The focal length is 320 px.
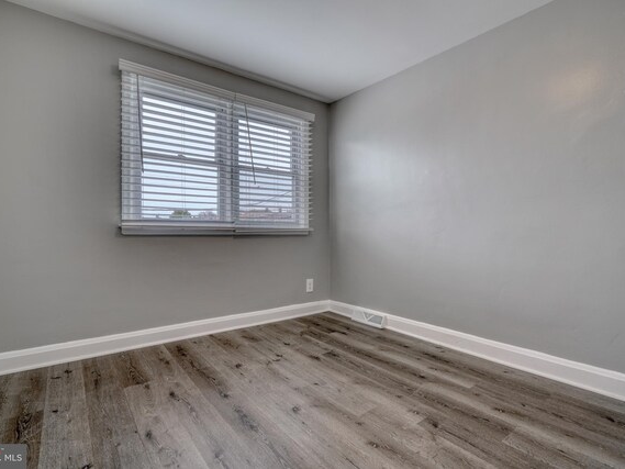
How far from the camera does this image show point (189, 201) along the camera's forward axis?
2.45 metres

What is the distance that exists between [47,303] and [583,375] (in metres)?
3.20

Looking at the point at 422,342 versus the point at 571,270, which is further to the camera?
the point at 422,342

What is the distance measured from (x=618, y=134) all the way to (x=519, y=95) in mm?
582

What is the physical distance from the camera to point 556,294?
1.92 metres

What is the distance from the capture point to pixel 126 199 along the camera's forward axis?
7.21ft

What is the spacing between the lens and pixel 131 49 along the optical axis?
2.23 metres

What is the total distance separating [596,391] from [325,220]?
238cm

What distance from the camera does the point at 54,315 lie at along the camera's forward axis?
196cm

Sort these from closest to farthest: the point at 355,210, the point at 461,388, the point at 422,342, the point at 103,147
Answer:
1. the point at 461,388
2. the point at 103,147
3. the point at 422,342
4. the point at 355,210

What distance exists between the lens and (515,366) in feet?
6.74

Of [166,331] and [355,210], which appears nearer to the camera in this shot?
[166,331]

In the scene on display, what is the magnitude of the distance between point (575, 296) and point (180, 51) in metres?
3.10

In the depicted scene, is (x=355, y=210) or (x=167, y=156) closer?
(x=167, y=156)

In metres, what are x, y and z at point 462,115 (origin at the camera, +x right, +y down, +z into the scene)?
(1.09, -0.86, 2.34)

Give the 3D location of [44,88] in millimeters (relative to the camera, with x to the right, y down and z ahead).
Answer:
(-1685, -917, 1927)

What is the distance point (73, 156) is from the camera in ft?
6.61

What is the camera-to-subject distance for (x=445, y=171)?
2.45m

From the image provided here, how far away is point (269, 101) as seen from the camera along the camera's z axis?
2916 millimetres

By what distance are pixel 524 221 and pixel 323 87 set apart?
6.79ft

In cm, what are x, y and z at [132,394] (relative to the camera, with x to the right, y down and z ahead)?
(-95, 84, 162)

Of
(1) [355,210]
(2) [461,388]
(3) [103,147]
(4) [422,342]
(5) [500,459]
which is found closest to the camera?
(5) [500,459]

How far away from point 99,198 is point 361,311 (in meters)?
2.35
